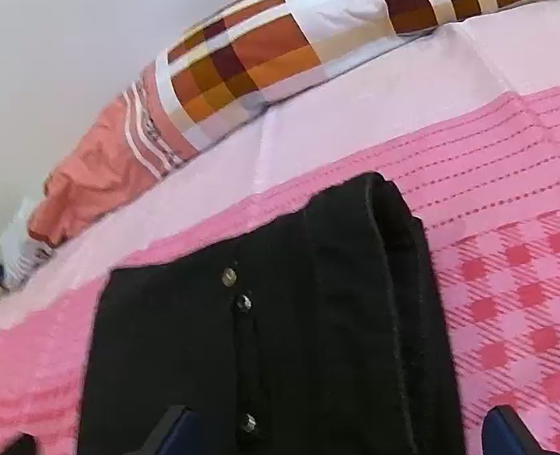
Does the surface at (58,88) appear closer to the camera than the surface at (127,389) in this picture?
No.
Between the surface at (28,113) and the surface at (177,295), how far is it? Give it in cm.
63.6 cm.
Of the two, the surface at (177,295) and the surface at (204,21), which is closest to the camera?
The surface at (177,295).
